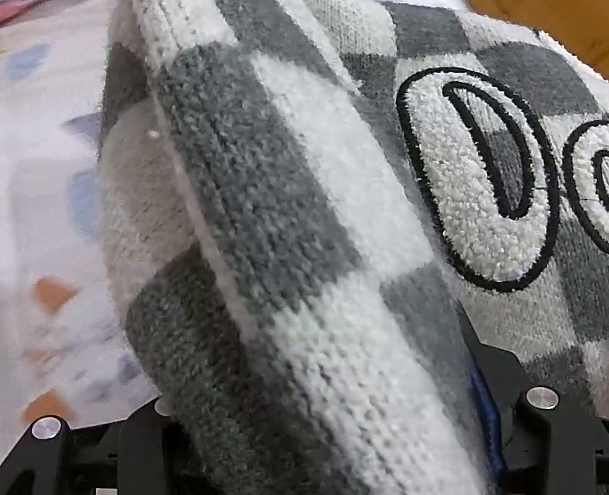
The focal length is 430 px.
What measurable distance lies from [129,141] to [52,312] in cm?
38.6

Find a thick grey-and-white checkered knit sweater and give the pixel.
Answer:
(284,207)

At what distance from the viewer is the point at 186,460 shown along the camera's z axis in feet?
0.24

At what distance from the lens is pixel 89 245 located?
0.41 m

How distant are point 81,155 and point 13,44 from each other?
23.1cm

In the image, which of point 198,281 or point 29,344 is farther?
point 29,344

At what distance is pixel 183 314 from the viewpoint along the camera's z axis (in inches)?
2.77

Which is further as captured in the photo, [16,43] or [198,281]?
[16,43]

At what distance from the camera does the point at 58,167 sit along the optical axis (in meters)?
0.42

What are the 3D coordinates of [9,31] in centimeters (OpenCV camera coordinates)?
(-43.2, -28.7, 45.0)

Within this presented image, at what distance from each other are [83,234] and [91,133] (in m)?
0.12

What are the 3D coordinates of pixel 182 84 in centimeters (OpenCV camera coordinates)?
(-2.1, -2.6, 6.6)

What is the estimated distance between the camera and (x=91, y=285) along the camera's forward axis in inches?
15.79

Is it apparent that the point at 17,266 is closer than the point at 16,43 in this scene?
Yes

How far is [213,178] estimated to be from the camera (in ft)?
0.21

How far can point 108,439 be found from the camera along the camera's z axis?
0.08 m

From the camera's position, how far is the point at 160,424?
0.253 ft

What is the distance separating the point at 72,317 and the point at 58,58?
338mm
